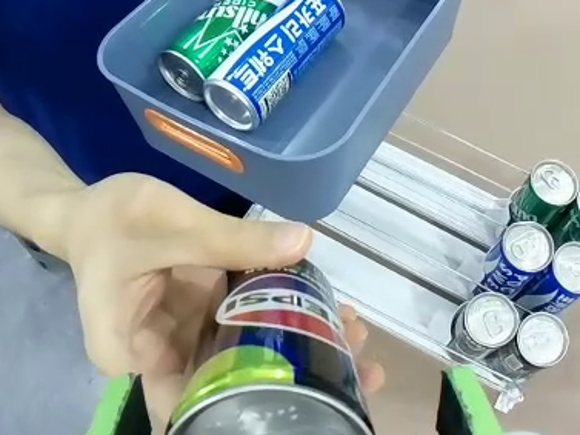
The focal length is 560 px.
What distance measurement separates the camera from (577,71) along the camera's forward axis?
735 millimetres

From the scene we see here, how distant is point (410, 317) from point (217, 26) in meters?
0.377

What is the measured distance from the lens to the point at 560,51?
0.750 metres

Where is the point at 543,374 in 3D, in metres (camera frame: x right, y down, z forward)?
(0.289, 0.180, 0.570)

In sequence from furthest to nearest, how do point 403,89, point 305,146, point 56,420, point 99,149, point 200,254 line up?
point 56,420
point 99,149
point 305,146
point 403,89
point 200,254

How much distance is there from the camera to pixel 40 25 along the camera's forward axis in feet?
1.363

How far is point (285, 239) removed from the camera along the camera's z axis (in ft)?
0.766

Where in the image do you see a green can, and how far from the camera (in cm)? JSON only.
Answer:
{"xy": [217, 28], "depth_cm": 40.9}

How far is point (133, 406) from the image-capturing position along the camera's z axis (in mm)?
133

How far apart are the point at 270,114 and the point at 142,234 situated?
20.3 cm

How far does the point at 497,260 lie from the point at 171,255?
37.1cm

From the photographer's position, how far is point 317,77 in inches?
17.36

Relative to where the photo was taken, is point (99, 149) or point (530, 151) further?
point (530, 151)

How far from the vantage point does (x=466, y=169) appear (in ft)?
2.224

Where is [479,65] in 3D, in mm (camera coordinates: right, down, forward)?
(272, -219, 745)

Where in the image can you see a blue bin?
[393, 68]

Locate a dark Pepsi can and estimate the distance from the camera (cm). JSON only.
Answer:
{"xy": [270, 428], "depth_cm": 13.0}

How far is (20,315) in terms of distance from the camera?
1558 millimetres

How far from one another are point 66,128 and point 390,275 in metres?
0.385

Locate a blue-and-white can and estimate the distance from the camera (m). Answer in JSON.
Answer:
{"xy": [280, 51], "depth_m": 0.396}

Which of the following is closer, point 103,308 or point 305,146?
point 103,308
